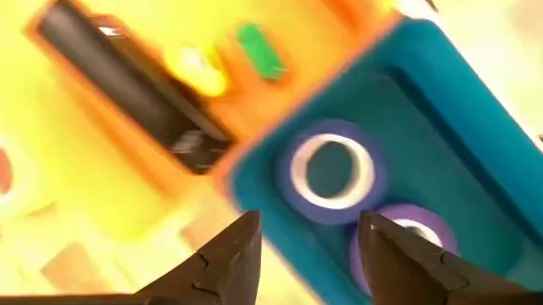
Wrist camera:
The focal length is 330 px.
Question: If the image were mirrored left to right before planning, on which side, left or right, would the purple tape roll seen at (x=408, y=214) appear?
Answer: left

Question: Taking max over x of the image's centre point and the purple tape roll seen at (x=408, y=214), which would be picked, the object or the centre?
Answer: the object

